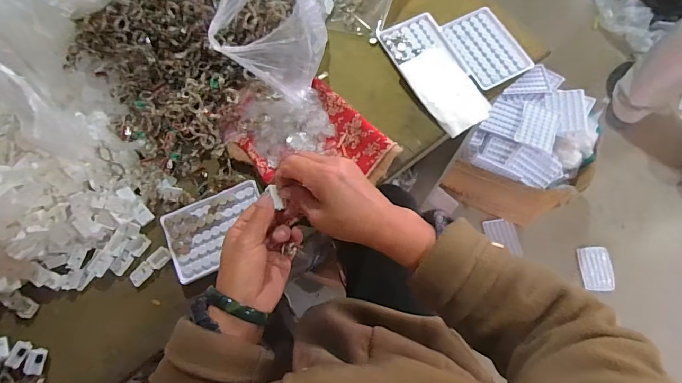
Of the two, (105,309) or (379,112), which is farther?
(379,112)

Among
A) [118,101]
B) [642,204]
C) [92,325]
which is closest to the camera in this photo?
[92,325]

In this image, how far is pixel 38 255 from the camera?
452 millimetres

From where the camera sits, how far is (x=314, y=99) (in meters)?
0.550

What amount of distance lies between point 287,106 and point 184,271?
0.819 feet

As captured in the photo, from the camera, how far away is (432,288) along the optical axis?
0.361 meters

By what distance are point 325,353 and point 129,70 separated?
456 millimetres

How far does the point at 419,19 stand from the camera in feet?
2.030

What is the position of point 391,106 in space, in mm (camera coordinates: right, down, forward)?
(74, -125, 575)

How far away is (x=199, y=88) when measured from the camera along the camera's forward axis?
0.532 m

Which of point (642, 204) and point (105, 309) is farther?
point (642, 204)

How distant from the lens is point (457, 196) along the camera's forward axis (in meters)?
1.162

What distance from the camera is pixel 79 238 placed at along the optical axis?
46.8 centimetres

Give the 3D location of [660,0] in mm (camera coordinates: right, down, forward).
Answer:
(1099, -658, 1354)

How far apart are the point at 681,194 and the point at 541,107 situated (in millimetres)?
670

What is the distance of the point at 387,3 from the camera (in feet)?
2.009

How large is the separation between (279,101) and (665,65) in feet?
3.740

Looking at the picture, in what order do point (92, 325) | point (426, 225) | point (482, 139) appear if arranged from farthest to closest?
point (482, 139) > point (92, 325) > point (426, 225)

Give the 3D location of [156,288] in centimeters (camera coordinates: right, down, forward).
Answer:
(-22.5, 11.9, 48.1)

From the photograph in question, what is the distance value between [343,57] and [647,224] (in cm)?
122.5

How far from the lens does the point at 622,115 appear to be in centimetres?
127.8

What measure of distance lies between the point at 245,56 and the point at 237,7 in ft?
0.183

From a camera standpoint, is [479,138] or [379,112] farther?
[479,138]
